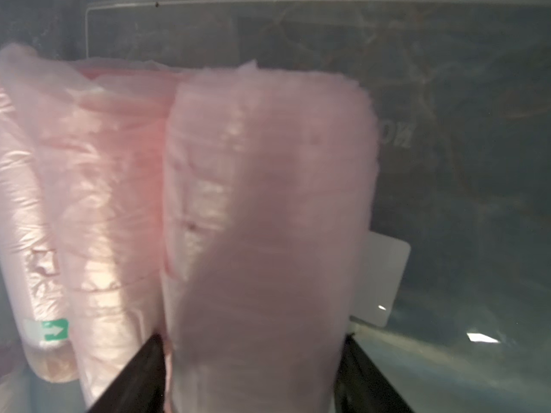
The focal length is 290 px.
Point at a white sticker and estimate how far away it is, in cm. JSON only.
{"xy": [386, 253], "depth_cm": 9.0}
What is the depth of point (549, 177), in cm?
6.9
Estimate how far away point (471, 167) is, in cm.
7.5
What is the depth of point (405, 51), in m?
0.07
